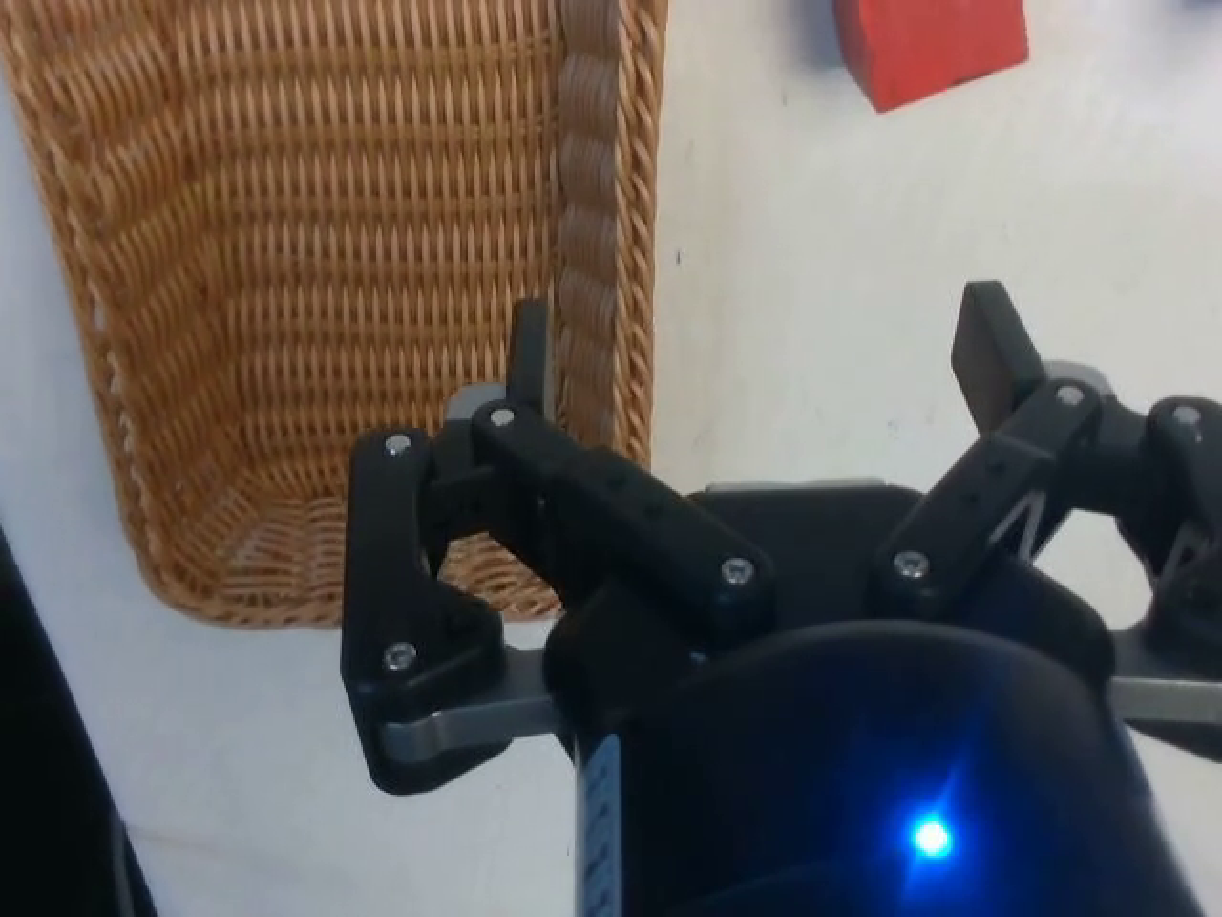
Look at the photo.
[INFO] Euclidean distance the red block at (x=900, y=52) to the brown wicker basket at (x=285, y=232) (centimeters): 21.7
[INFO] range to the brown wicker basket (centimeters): 41.7
